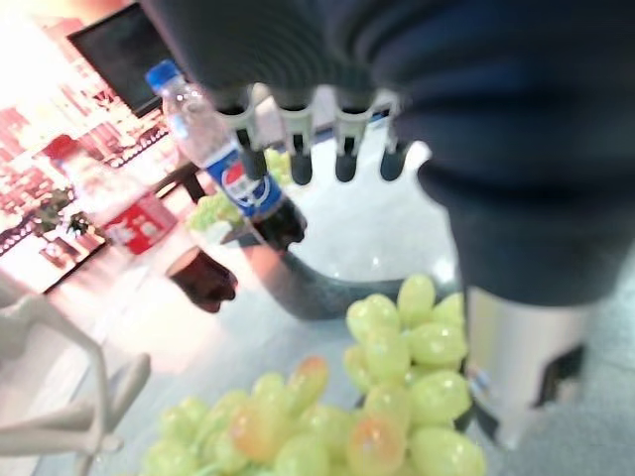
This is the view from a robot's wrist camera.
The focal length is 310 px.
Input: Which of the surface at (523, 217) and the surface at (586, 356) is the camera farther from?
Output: surface at (586, 356)
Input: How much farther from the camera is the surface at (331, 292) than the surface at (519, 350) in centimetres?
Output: 22.5
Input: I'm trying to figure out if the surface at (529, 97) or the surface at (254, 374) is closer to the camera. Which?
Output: surface at (529, 97)
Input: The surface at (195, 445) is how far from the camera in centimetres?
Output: 14.9
